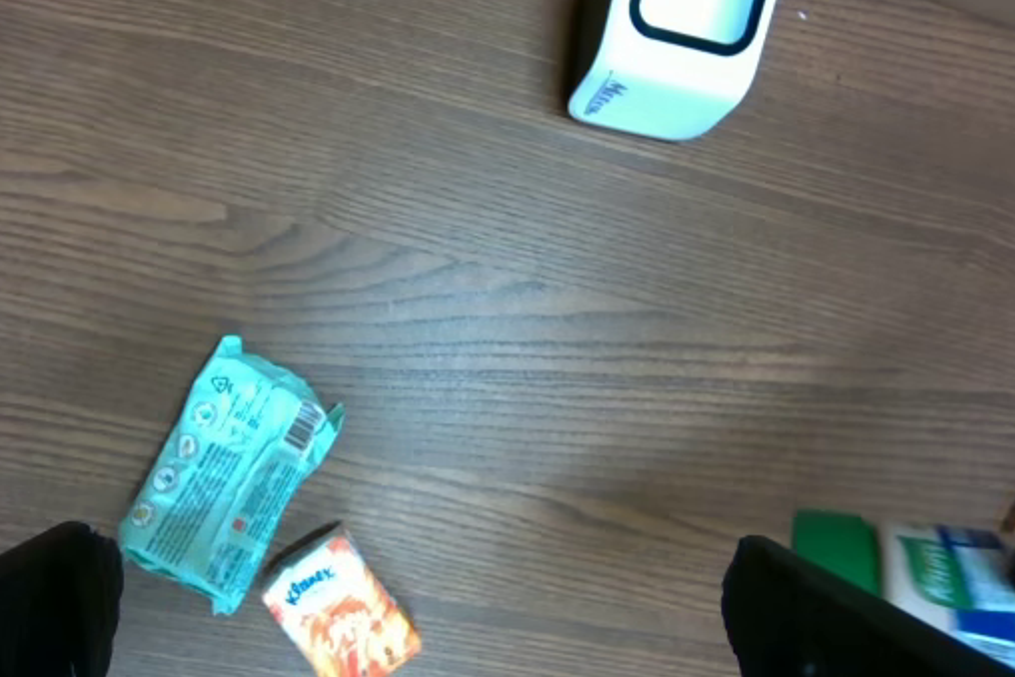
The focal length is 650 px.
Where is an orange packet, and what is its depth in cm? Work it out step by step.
Pixel: (336, 612)
Edges: (298, 645), (380, 587)
Size in the image = sqrt((380 - 298)**2 + (645 - 587)**2) = 100 px
Physical size ~ 4.9 cm
Distance = focal length * physical size / size in the image = 650 * 4.9 / 100 = 31.9 cm
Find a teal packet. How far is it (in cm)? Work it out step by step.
Pixel: (256, 432)
Edges: (168, 578), (287, 372)
Size in the image = sqrt((287 - 168)**2 + (578 - 372)**2) = 238 px
Physical size ~ 11.5 cm
Distance = focal length * physical size / size in the image = 650 * 11.5 / 238 = 31.4 cm
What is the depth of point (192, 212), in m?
0.35
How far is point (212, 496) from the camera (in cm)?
32.4
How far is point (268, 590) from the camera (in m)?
0.33
